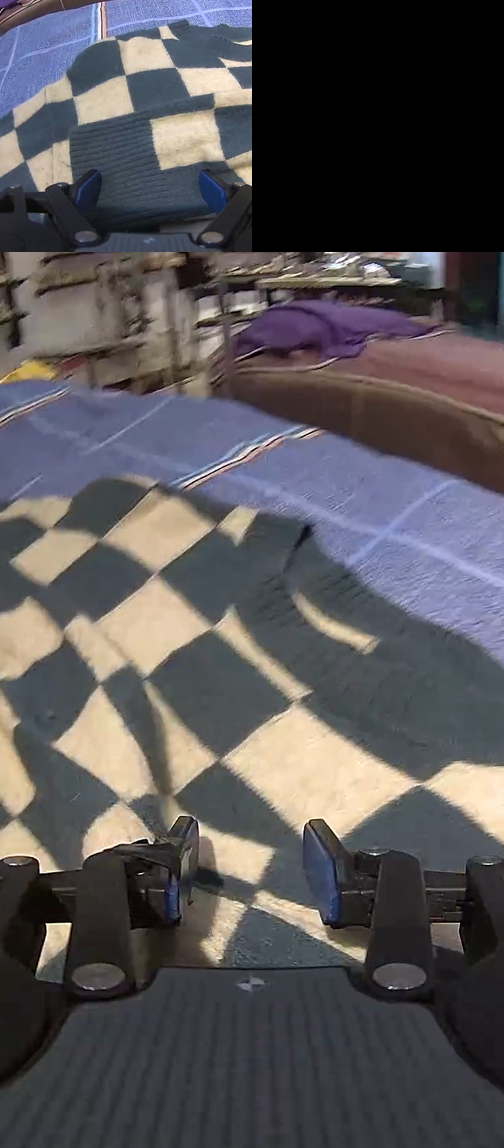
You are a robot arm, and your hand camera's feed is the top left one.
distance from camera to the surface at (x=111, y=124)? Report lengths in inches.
7.3
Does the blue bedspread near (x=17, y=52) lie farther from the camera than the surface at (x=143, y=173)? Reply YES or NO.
YES
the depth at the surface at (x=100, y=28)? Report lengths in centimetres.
29.7
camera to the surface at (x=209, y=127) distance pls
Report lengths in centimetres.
16.0
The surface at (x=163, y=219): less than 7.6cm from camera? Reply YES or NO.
NO
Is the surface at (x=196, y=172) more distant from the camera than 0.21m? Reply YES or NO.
NO
